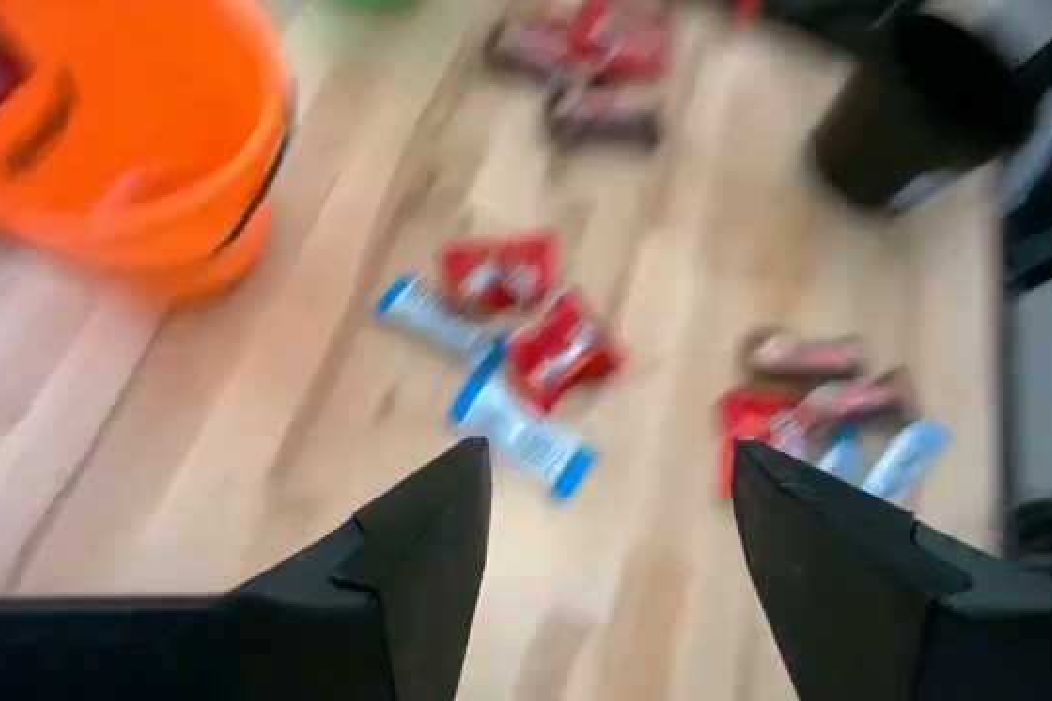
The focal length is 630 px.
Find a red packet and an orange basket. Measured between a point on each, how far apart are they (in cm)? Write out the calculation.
Red packet: pixel (562, 349), depth ≈ 41.6 cm
Orange basket: pixel (112, 100), depth ≈ 36.3 cm
Difference in the image plane ≈ 29.9 cm
Depth difference = 41.6 - 36.3 = 5.3 cm
Straight-line distance = √(difference in the image plane² + depth difference²) = √(29.9² + 5.3²) = 30.4 cm
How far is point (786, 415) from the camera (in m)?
0.424
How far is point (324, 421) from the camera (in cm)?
38.2
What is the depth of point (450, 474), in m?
0.089
